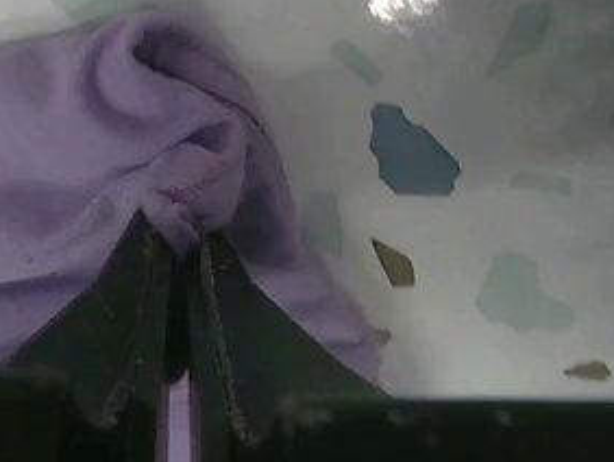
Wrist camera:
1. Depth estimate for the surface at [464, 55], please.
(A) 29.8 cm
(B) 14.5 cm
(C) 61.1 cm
(B)
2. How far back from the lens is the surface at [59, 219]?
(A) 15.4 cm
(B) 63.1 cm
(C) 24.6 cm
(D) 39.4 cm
(A)
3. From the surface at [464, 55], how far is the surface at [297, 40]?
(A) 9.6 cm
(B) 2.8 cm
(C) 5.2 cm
(B)
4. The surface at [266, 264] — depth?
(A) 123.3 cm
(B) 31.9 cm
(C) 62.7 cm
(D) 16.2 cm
(D)
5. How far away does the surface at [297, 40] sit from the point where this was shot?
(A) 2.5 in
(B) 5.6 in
(B)
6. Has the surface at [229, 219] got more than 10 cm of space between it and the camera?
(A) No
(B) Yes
(B)
